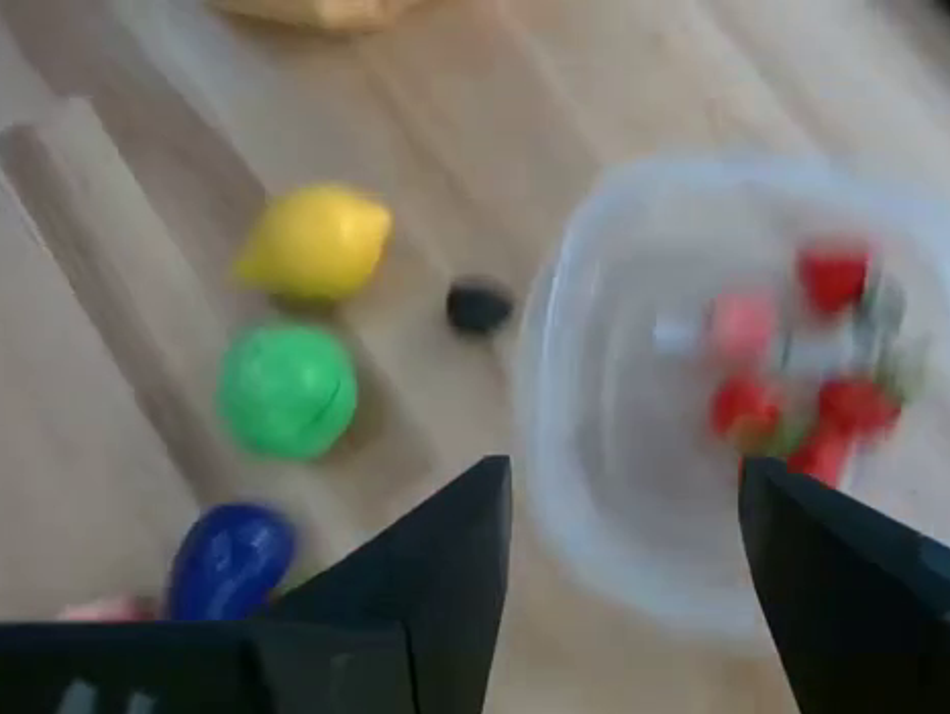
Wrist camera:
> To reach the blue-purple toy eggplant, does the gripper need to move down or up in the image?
down
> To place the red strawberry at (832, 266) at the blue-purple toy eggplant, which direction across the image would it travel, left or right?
left
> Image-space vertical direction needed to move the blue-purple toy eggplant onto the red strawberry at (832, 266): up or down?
up
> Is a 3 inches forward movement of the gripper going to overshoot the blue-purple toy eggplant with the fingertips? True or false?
false
